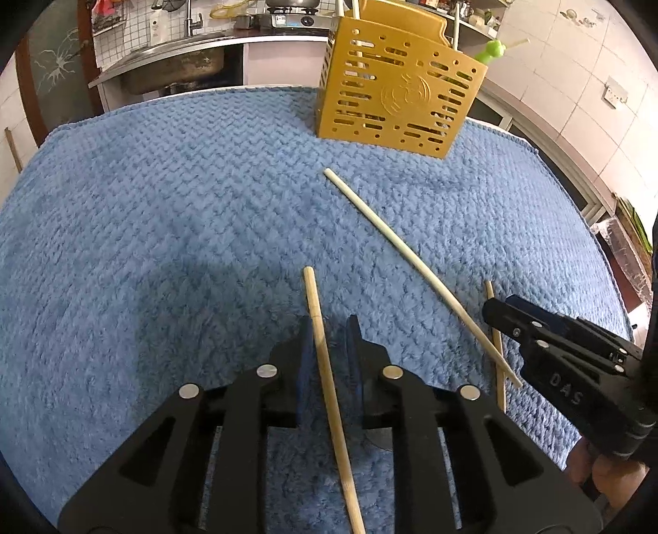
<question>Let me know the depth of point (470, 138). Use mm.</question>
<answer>In this image, the depth of point (470, 138) is roughly 324mm.</answer>
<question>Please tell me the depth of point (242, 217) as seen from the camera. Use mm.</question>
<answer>Point (242, 217) has a depth from the camera of 166mm.</answer>
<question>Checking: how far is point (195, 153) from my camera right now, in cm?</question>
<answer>From where the picture was taken, point (195, 153) is about 19.9cm away.</answer>
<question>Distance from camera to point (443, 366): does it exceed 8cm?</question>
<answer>Yep</answer>
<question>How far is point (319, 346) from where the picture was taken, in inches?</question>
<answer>Looking through the camera, point (319, 346) is about 4.9in away.</answer>
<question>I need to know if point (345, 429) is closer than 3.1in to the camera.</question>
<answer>Nope</answer>
